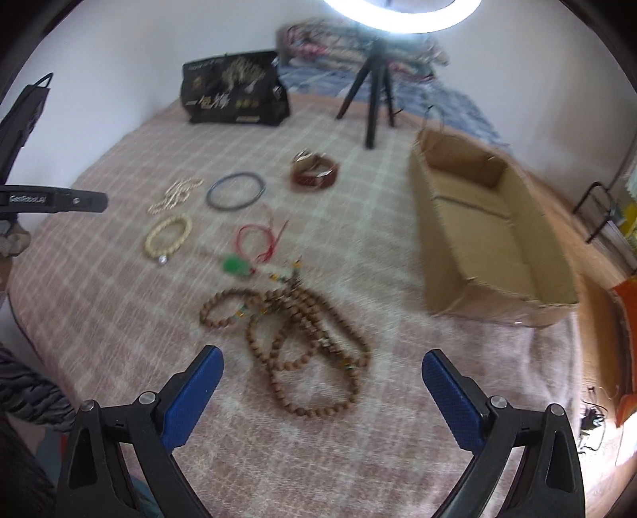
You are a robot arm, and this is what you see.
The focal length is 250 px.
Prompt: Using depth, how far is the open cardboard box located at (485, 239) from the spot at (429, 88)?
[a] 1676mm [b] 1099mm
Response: [b]

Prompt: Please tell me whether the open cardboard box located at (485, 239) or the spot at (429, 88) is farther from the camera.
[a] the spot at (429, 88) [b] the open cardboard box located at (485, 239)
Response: [a]

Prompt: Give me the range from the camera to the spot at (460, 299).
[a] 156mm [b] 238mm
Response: [a]

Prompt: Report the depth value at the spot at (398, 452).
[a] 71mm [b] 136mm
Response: [b]

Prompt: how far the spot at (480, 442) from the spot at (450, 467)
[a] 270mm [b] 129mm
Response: [b]

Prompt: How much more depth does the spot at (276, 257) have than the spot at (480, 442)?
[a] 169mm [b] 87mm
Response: [a]

